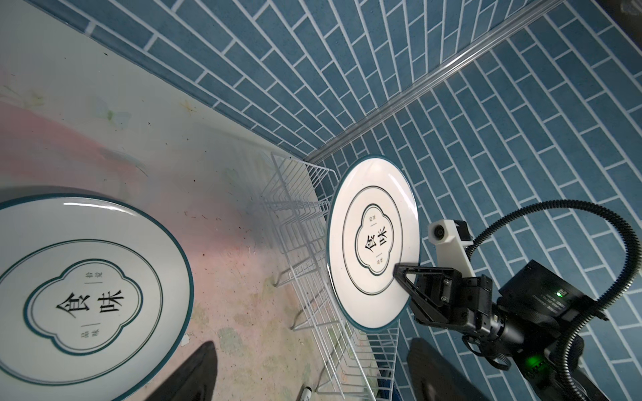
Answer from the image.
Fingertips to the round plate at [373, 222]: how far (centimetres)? approx. 17.7 centimetres
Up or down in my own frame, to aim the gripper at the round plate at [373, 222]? down
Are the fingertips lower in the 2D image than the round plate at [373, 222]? yes
